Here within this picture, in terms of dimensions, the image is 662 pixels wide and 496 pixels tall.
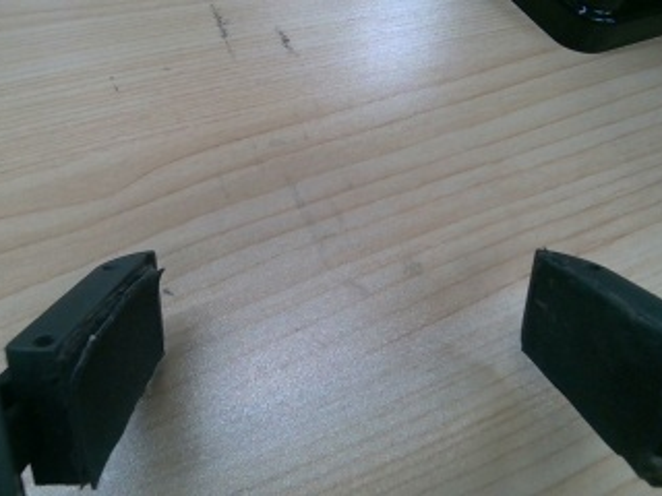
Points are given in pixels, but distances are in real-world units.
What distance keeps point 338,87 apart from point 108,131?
79 millimetres

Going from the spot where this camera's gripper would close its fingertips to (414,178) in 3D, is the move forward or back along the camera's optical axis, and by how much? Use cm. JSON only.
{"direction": "forward", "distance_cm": 2.7}

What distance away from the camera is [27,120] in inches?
5.49

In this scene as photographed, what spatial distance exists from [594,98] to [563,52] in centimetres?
2.5

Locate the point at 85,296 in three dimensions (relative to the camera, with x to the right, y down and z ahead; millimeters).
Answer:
(-41, 8, 71)

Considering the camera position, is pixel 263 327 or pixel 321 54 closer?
pixel 263 327

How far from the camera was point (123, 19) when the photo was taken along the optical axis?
17.0 cm

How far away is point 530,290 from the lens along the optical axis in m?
0.09

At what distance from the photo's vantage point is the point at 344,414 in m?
0.10

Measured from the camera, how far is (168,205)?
0.420 ft

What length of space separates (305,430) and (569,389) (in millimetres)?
54

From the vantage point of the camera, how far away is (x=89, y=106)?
5.71 inches

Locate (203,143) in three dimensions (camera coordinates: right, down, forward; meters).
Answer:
(-0.041, -0.033, 0.141)

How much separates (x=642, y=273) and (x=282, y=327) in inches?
3.94

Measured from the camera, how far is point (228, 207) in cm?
12.9

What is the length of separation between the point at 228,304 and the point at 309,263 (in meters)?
0.02

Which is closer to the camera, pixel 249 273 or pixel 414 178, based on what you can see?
pixel 249 273

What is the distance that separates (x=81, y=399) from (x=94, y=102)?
0.12 metres

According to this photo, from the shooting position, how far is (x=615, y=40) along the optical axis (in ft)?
0.58

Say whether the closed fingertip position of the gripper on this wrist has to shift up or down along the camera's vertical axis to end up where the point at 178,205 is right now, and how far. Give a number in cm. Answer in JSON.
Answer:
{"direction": "up", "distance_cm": 2.0}

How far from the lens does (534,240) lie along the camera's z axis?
13.3cm

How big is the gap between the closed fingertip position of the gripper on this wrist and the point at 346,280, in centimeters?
0.8

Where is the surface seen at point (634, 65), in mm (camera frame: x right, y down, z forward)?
(113, -69, 178)

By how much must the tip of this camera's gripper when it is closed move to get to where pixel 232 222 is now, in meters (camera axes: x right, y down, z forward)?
(-0.028, -0.015, 0.013)

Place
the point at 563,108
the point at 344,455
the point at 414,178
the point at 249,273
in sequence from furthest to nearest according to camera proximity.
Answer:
the point at 563,108 → the point at 414,178 → the point at 249,273 → the point at 344,455

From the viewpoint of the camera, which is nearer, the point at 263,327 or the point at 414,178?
the point at 263,327

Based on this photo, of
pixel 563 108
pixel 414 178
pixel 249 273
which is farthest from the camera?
pixel 563 108
